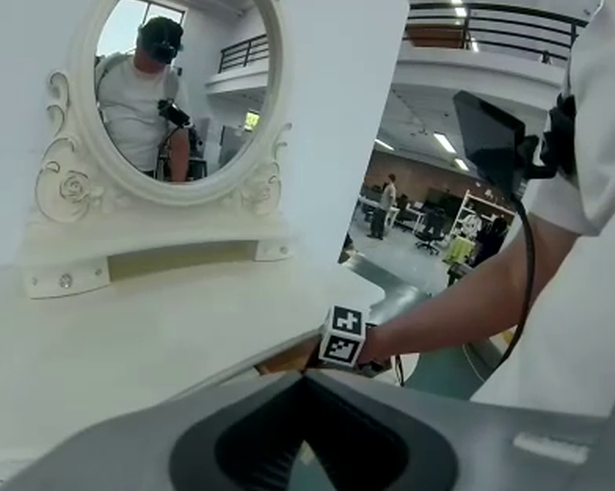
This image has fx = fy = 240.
distance from camera to point (94, 217)? A rough figure will do. -> 42 centimetres
How far away from the viewer does point (170, 231) sit? A rough figure will do. -> 53 centimetres
Can you measure point (101, 135) to point (137, 273)? A rough figure will do. -> 32 centimetres
